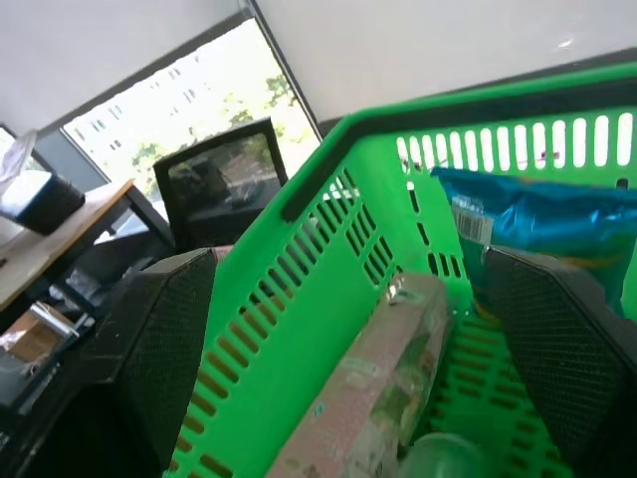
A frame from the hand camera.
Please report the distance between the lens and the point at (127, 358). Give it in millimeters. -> Approx. 59 mm.
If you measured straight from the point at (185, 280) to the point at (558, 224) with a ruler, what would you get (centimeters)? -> Approx. 21.5 cm.
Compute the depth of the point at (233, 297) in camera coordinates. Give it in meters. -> Approx. 0.261 m.
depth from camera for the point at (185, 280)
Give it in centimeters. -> Approx. 8.2 cm.
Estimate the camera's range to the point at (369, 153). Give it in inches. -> Approx. 13.3 in.
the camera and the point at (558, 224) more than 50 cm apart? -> No.
